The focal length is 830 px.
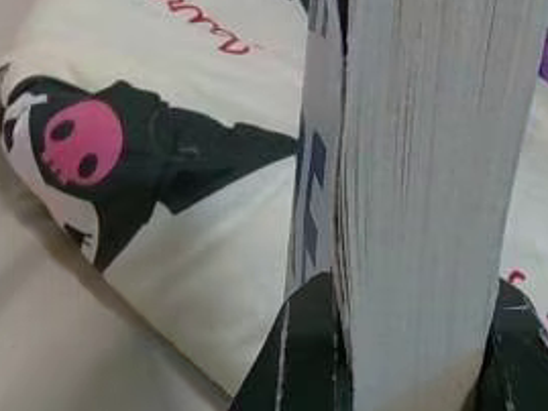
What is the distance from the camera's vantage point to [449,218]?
2.98 inches

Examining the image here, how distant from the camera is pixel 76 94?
0.430 m

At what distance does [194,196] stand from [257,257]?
4.3 centimetres

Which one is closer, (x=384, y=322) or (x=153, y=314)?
(x=384, y=322)

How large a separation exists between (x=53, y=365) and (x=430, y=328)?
0.356 metres

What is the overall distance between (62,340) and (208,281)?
8.7 centimetres

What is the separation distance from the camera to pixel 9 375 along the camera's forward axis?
0.394 meters

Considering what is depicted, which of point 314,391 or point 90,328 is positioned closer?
point 314,391

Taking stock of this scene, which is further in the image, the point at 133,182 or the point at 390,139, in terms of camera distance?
the point at 133,182

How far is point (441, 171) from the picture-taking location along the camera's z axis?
75mm

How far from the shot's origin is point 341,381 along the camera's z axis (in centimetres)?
7.8

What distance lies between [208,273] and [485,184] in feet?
1.061

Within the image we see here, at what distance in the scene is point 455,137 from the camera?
0.074m

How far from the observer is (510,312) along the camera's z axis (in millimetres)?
87

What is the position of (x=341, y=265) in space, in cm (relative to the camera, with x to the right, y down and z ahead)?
(0.6, 0.6, 7.9)

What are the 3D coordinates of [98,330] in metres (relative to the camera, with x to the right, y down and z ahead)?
(-0.090, 0.064, 0.435)

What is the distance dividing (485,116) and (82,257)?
43.2 cm

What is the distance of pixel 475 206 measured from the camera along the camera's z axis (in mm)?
76

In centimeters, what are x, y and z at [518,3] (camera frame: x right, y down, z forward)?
(2.2, -1.8, 7.2)

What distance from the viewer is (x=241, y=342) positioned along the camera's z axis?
0.382 m

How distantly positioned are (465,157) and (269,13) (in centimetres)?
58.0
